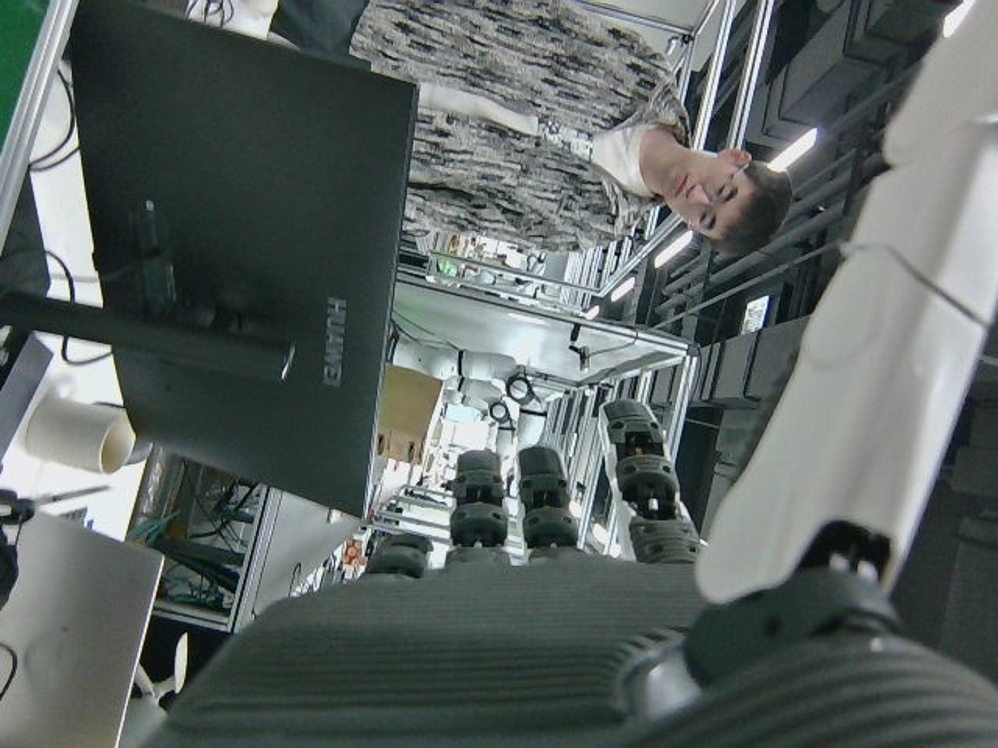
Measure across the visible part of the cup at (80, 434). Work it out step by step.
Physical size ≈ 7.6 cm
Edge pixels: (74, 466), (86, 404)
Size in the image = sqrt((86 - 74)^2 + (466 - 404)^2) = 63 px
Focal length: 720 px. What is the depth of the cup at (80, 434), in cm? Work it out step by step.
Depth = focal length * physical size / size in the image = 720 * 7.6 / 63 = 86.9 cm
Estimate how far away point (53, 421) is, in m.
0.881
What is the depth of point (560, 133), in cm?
143.7
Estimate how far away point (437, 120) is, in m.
1.408
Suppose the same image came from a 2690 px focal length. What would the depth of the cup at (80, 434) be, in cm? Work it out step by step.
Depth = focal length * physical size / size in the image = 2690 * 7.6 / 63 = 324.5 cm
